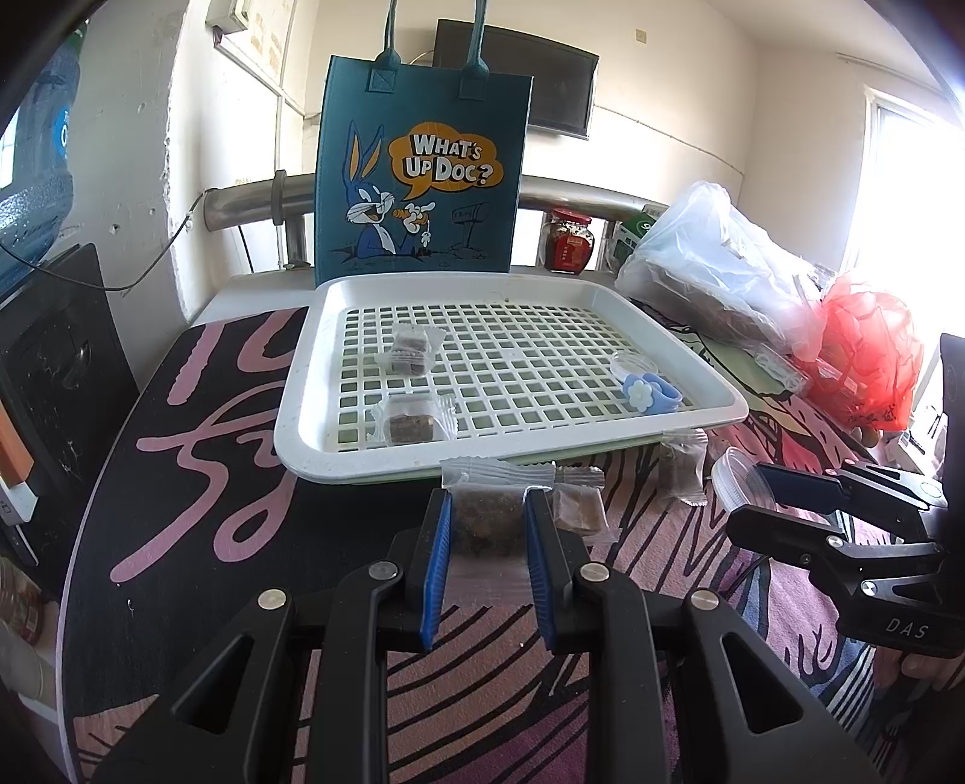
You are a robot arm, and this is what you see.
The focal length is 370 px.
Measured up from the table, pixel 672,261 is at 0.070 meters.
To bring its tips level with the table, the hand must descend 0.045 meters.
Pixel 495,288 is 0.022 meters above the table.
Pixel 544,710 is 0.000 meters above the table.
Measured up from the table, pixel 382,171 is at 0.134 meters.
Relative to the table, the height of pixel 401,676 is 0.000 meters.
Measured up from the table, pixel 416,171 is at 0.134 meters.
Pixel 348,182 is 0.122 meters above the table.
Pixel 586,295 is 0.019 meters above the table.
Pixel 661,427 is 0.035 meters above the table.
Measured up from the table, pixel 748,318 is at 0.047 meters.
